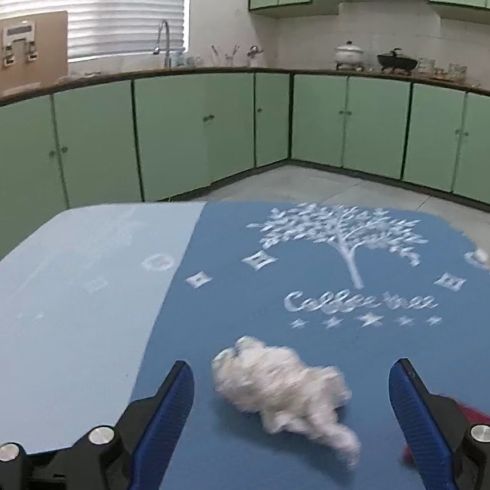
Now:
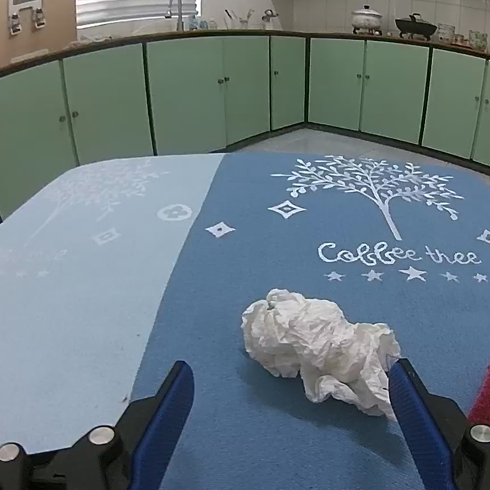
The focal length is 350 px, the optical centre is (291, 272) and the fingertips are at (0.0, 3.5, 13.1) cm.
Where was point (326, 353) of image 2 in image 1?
[280, 393]
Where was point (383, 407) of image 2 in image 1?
[328, 438]
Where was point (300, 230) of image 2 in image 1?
[270, 280]
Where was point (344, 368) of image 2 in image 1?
[297, 405]
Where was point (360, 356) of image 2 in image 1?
[309, 395]
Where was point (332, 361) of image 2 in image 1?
[286, 399]
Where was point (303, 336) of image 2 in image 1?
[262, 379]
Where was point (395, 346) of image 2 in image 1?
[342, 387]
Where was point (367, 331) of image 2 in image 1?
[316, 374]
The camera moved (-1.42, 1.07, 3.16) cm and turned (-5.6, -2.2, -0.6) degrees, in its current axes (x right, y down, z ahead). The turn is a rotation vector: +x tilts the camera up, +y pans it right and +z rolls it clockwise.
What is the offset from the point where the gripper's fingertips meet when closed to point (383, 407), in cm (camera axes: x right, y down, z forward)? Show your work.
Same point in image 1: (328, 438)
Lens distortion: too large to triangulate
Estimated depth ~ 13.5 cm
Right of the camera ~ 3.9 cm
Down from the camera ~ 5.6 cm
Offset = (right, down, depth) - fingertips = (3.9, 5.6, 13.5) - (0.0, 3.5, 13.1) = (3.9, 2.1, 0.4) cm
If I closed now, would that point be between the fingertips? no
